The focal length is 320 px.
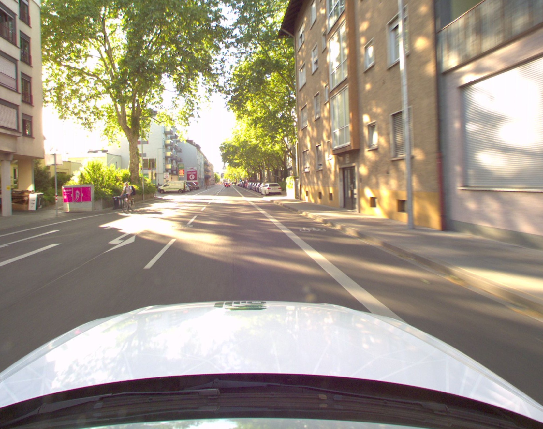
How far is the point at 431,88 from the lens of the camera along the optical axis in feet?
28.0

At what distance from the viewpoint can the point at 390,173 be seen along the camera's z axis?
35.9 feet

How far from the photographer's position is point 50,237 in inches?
358

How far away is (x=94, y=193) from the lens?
21.4 meters

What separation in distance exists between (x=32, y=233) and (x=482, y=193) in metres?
13.2

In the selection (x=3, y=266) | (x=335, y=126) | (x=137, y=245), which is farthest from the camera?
(x=335, y=126)

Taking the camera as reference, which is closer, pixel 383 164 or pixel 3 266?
pixel 3 266

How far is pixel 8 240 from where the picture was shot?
29.0ft

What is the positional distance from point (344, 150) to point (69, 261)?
37.2ft

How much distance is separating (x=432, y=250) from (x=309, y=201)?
1373cm

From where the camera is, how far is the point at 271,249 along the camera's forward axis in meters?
7.13

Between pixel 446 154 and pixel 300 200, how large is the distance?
14166mm

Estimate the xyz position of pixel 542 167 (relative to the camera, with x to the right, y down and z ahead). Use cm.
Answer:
(477, -88, 617)

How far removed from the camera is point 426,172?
908 cm

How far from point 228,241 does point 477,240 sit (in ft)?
17.6

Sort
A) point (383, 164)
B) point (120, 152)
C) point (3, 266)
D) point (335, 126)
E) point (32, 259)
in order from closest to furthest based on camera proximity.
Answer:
point (3, 266)
point (32, 259)
point (383, 164)
point (335, 126)
point (120, 152)

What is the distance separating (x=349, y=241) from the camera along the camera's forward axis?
8005 mm

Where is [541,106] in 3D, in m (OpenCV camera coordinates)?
(4.74, -1.93, 6.04)

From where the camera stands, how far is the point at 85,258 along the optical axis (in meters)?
6.31

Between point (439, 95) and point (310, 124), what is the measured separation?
12128 mm

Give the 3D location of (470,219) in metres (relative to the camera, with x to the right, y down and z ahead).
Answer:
(4.47, 0.06, 7.84)

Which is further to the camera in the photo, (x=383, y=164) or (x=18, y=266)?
(x=383, y=164)

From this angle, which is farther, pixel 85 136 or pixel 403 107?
pixel 85 136
